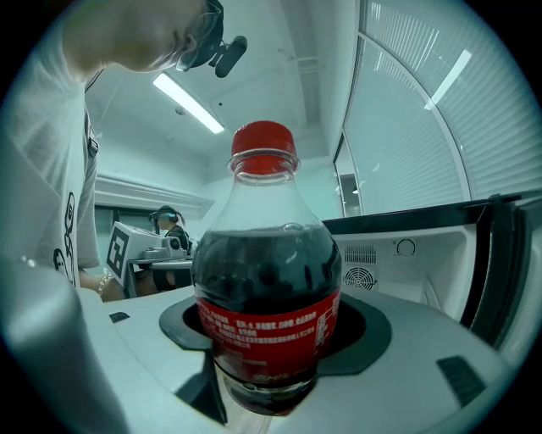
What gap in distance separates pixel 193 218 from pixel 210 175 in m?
1.260

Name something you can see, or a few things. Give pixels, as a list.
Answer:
- bottle (267, 306)

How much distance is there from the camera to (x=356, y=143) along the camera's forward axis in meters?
1.139

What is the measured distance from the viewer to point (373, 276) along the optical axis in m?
0.267

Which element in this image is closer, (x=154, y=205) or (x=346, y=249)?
(x=346, y=249)

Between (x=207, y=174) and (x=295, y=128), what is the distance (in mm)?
2640

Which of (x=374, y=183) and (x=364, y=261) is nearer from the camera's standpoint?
(x=364, y=261)

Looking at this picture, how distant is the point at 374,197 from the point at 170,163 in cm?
354.6

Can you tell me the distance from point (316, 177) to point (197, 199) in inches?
107.46

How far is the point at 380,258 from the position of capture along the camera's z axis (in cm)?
26.1

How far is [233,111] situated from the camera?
2085 mm

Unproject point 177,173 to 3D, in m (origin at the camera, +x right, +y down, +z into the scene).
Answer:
(-2.131, -0.965, 2.428)

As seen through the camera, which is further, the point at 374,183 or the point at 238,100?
the point at 238,100

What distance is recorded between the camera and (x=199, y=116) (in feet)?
4.651

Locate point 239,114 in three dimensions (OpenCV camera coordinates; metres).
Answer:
(-0.667, -2.092, 2.173)

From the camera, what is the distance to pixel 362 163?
3.715ft

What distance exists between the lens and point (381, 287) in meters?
0.249

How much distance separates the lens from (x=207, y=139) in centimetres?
253.3
